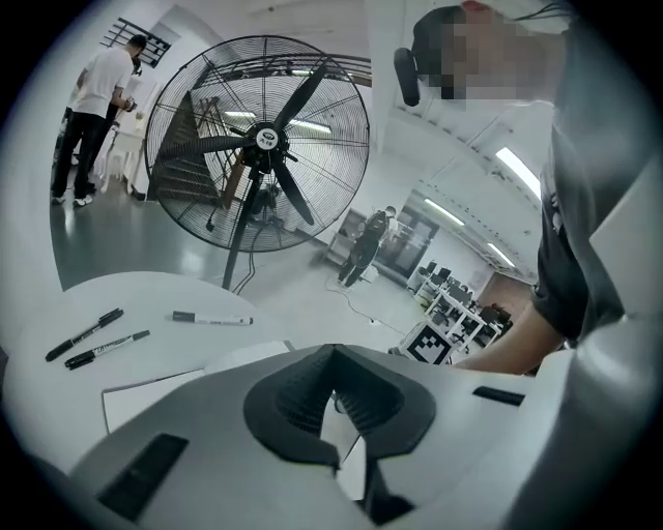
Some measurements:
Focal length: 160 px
the spot at pixel (x=461, y=259) depth value	12.4 ft
large standing fan (x, y)	(x=259, y=144)
